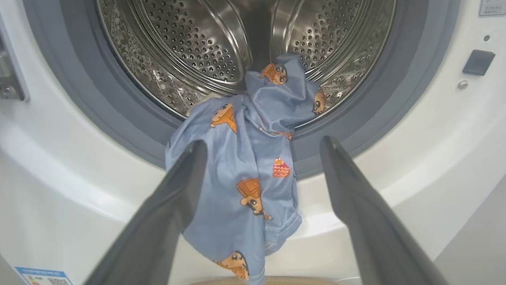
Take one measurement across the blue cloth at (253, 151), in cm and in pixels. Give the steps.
Physical size ≈ 25.1 cm
Opposite edges: (194, 246), (303, 72)
Size in the image = sqrt((303 - 194)^2 + (246 - 72)^2) = 205 px
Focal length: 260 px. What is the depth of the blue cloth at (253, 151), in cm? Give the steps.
Depth = focal length * physical size / size in the image = 260 * 25.1 / 205 = 31.8 cm
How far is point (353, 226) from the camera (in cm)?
7.4
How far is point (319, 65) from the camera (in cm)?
61.6
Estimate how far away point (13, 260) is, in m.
0.320
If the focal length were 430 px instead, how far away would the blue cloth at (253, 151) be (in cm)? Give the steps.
Depth = focal length * physical size / size in the image = 430 * 25.1 / 205 = 52.6 cm
